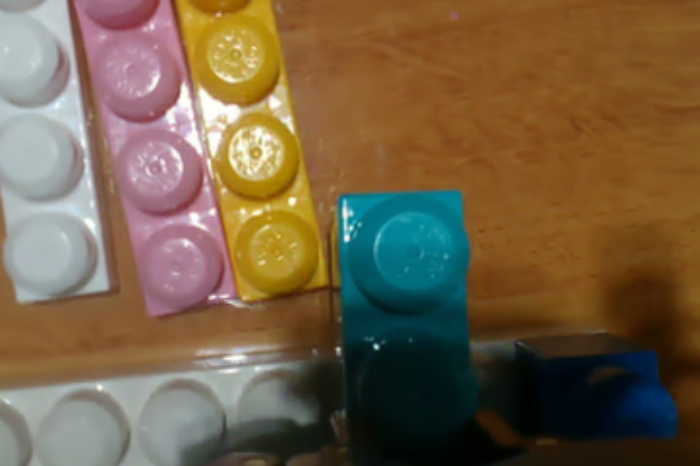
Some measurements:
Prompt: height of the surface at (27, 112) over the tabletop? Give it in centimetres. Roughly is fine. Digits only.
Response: 2

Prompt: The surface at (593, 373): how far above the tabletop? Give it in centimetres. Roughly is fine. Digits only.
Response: 6

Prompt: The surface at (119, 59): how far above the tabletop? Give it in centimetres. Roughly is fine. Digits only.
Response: 4

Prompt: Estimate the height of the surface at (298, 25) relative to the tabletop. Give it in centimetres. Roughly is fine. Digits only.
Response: 0

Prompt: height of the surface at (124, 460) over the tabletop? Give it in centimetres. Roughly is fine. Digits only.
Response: 3

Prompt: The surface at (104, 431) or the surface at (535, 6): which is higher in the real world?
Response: surface at (104, 431)

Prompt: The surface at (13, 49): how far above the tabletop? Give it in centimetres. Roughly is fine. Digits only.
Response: 4

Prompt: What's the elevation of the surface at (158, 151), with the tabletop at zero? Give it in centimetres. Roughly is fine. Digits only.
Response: 4

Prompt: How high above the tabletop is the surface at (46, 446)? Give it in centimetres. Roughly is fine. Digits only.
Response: 4

